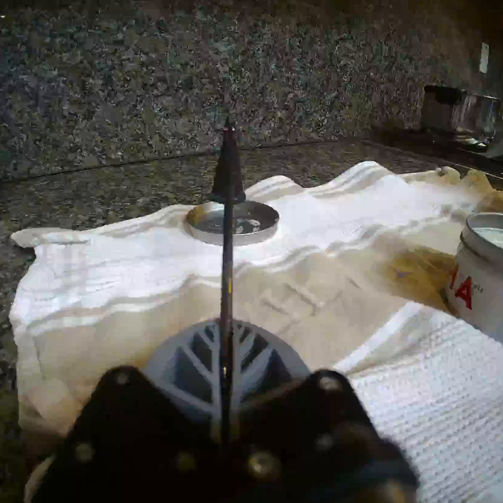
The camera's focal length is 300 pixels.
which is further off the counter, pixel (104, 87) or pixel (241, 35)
pixel (241, 35)
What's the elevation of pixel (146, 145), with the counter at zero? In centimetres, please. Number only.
2.7
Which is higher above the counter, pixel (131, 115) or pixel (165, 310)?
pixel (131, 115)
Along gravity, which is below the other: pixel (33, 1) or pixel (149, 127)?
pixel (149, 127)
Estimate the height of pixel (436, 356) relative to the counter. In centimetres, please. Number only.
1.5
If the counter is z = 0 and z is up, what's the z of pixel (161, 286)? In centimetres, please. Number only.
0.0
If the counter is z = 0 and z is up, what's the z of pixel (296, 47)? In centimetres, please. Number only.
19.2
